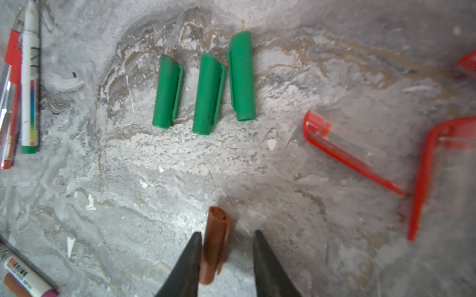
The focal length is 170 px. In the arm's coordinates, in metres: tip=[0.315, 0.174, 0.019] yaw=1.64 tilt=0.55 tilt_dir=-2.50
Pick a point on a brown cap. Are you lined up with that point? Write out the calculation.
Brown cap: at (219, 222)
Where the gripper would land: (229, 240)
Error right in the picture ~ -0.005 m
Error up in the picture ~ 0.011 m
Picture right, in the arm's axes = (cos(yaw), sin(yaw)) = (cos(1.64), sin(1.64)) = (-0.069, 0.998)
Picture up, in the arm's axes = (-sin(yaw), cos(yaw)) = (-0.998, -0.069)
Move = error right * picture right + error up * picture up = -0.005 * (-0.069, 0.998) + 0.011 * (-0.998, -0.069) = (-0.011, -0.006) m
Goal = tip + move = (0.315, 0.174) + (-0.011, -0.006) = (0.304, 0.168) m
Distance to move = sqrt((-0.011)**2 + (-0.006)**2) = 0.013 m
Lined up (within 0.02 m)? 0.013 < 0.02, so yes
